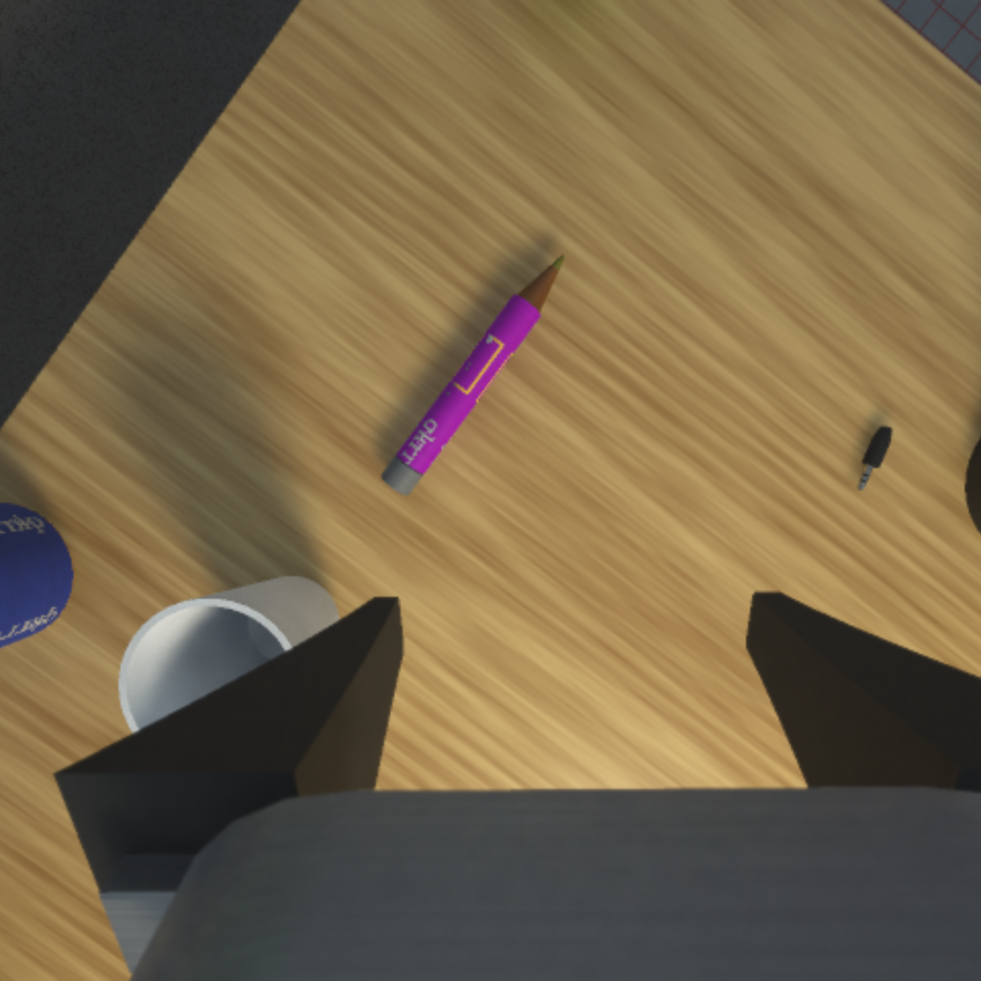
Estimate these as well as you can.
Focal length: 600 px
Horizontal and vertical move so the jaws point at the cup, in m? 0.161m to the left / 0.099m down
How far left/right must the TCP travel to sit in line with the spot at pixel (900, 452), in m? 0.193m to the right
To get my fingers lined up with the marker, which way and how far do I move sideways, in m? 0.037m to the left
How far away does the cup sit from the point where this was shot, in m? 0.293m
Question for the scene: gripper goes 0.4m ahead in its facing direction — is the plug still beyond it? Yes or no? no
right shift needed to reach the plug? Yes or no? yes
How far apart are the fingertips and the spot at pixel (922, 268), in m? 0.306m
